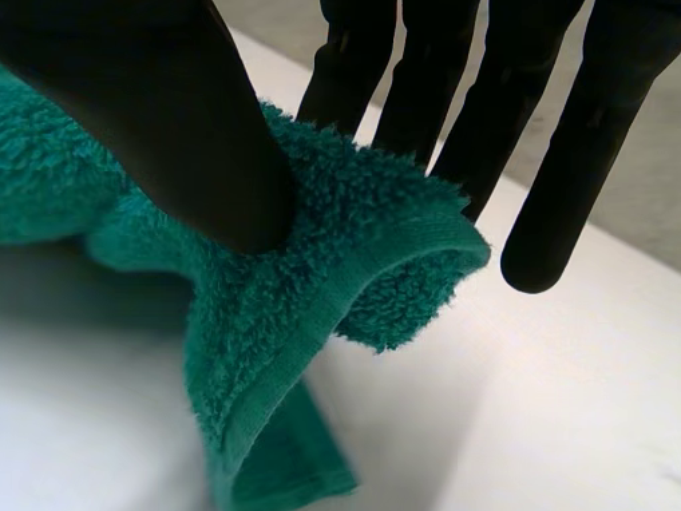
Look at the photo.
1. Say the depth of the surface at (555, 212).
About 0.123 m.
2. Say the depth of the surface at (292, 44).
About 0.734 m.
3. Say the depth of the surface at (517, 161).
About 0.641 m.
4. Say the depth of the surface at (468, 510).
About 0.216 m.
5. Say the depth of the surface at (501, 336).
About 0.336 m.
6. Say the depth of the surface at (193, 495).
About 0.188 m.
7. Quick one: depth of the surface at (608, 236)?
About 0.609 m.
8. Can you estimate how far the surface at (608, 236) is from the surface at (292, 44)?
0.482 m or so.
